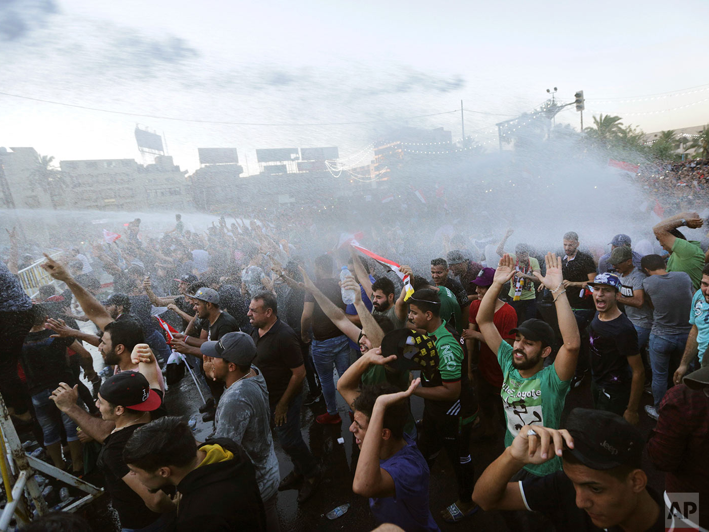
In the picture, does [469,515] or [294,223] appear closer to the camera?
[469,515]

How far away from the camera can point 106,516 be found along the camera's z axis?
386 cm

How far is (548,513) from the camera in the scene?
1804 mm

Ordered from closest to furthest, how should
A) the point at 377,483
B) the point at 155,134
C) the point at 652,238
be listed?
the point at 377,483
the point at 155,134
the point at 652,238

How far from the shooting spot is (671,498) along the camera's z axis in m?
1.77

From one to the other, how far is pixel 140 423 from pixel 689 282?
17.7ft

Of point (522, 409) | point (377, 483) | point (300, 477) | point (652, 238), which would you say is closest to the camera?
point (377, 483)

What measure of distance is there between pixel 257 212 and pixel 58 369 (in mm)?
8063

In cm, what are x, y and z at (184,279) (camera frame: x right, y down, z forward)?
(-298, 23, 667)

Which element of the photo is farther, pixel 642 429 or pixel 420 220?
pixel 420 220

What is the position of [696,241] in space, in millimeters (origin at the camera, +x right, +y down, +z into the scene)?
(4852, -347, 5213)

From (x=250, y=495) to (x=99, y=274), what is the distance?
9.34m

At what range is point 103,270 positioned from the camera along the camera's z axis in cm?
943

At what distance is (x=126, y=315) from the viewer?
457 cm

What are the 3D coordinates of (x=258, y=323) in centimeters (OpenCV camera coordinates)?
(-99, 59, 390)

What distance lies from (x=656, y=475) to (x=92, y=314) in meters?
5.88

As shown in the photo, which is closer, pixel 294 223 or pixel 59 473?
pixel 59 473

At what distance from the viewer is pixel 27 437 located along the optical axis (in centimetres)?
548

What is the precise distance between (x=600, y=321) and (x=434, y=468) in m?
2.27

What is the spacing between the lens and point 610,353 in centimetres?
345

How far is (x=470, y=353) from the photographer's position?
4476mm

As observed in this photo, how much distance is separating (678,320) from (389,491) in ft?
12.7

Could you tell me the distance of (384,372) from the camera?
3188 mm
